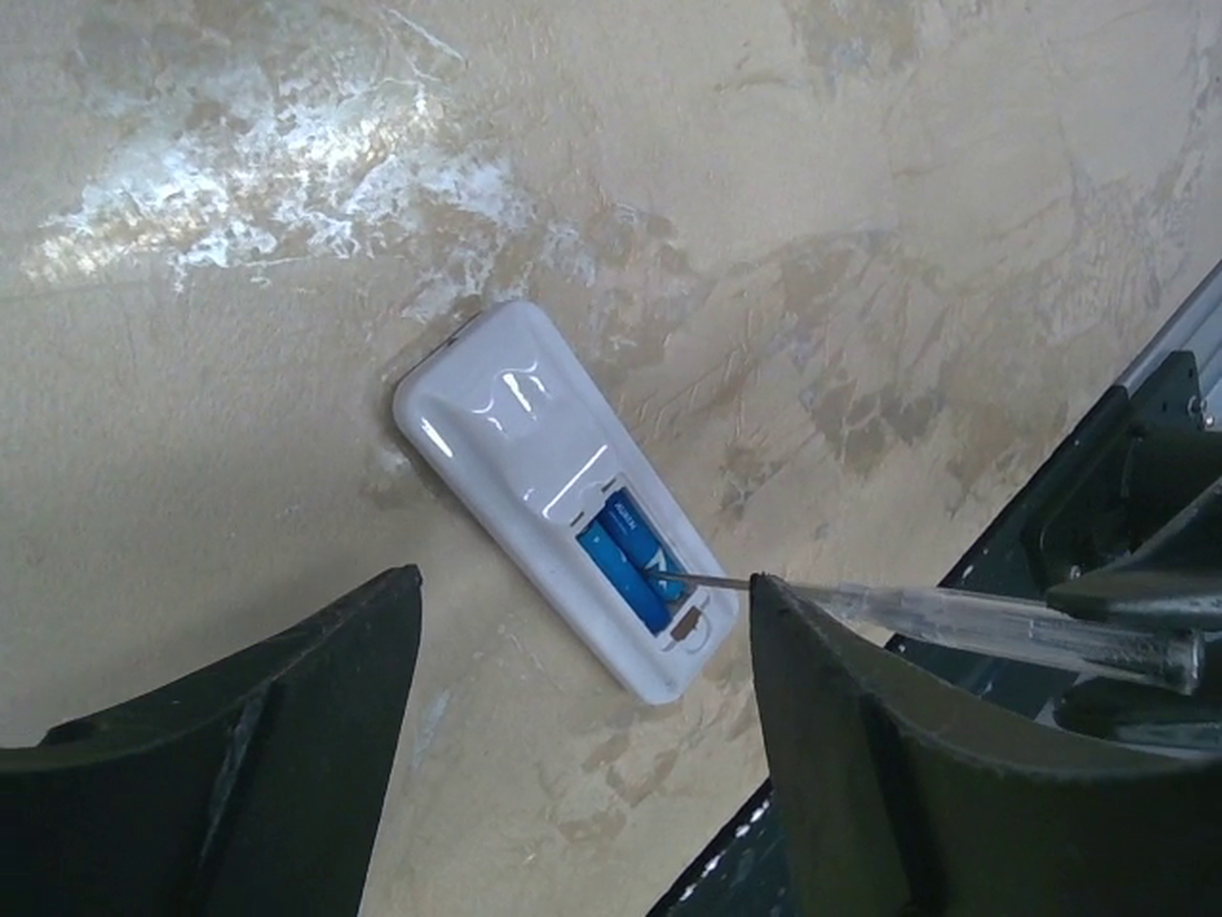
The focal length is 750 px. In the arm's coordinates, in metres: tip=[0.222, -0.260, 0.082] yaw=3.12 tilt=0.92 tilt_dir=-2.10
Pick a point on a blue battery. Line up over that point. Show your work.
Blue battery: at (600, 545)
Where the gripper would land: (455, 537)
Offset right in the image: about 0.036 m
Offset up in the image: about -0.003 m
Image right, in the arm's axes = (cos(yaw), sin(yaw)) = (cos(3.12), sin(3.12)) = (-1.000, 0.022)
Image up, in the arm's axes = (-sin(yaw), cos(yaw)) = (-0.022, -1.000)
Move = offset right * image right + offset up * image up = 0.036 * (-1.000, 0.022) + (-0.003) * (-0.022, -1.000) = (-0.036, 0.004) m
Goal = tip + move = (0.222, -0.260) + (-0.036, 0.004) = (0.186, -0.256) m
Length of the move = sqrt((-0.036)^2 + 0.004^2) = 0.036 m
Lined up before the move (within 0.02 m)? 0.036 >= 0.02, so no
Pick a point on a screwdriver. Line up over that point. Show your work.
Screwdriver: at (1007, 629)
Where the gripper would land: (455, 537)
Offset right in the image: about 0.067 m
Offset up in the image: about -0.008 m
Image right, in the arm's axes = (cos(yaw), sin(yaw)) = (cos(3.12), sin(3.12)) = (-1.000, 0.022)
Image up, in the arm's axes = (-sin(yaw), cos(yaw)) = (-0.022, -1.000)
Move = offset right * image right + offset up * image up = 0.067 * (-1.000, 0.022) + (-0.008) * (-0.022, -1.000) = (-0.067, 0.009) m
Goal = tip + move = (0.222, -0.260) + (-0.067, 0.009) = (0.155, -0.251) m
Length of the move = sqrt((-0.067)^2 + 0.009^2) = 0.068 m
Lined up before the move (within 0.02 m)? 0.068 >= 0.02, so no
